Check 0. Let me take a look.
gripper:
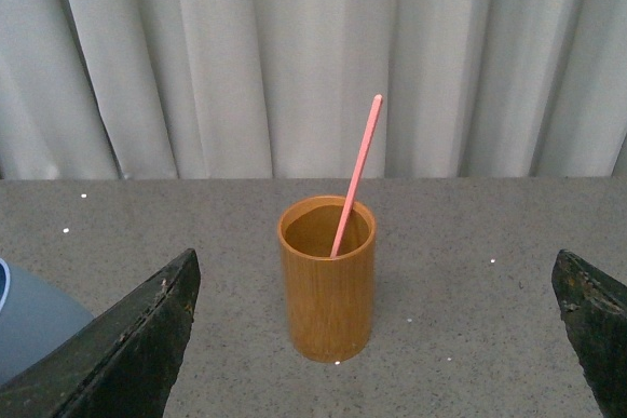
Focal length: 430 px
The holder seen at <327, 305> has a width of 7 cm.
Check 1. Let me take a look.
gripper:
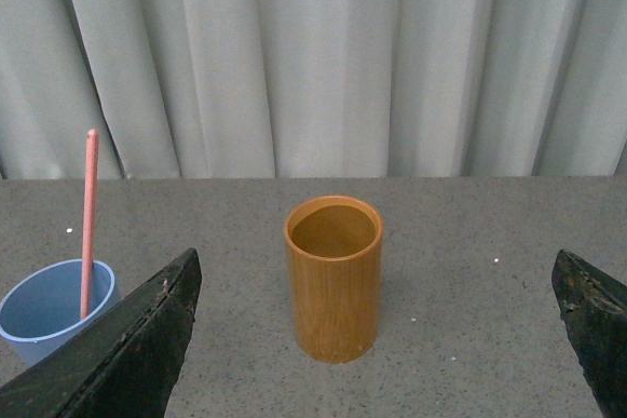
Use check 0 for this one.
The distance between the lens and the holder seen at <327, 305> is 34 cm.
